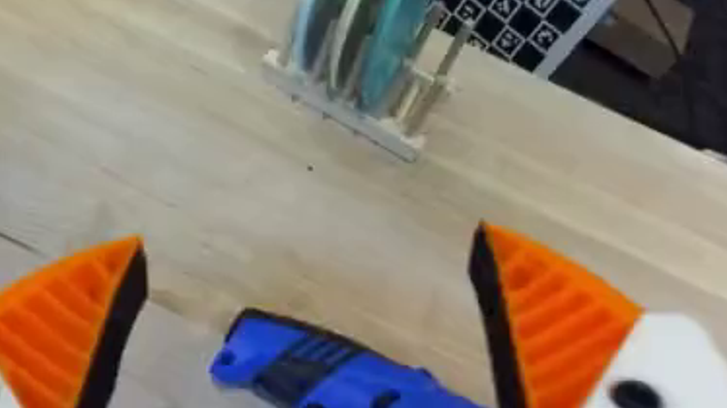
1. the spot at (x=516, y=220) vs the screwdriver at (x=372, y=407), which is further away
The spot at (x=516, y=220)
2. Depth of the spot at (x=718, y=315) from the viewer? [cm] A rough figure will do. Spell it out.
Fifty-three centimetres
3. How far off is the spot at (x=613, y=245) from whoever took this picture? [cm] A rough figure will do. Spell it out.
Fifty-three centimetres
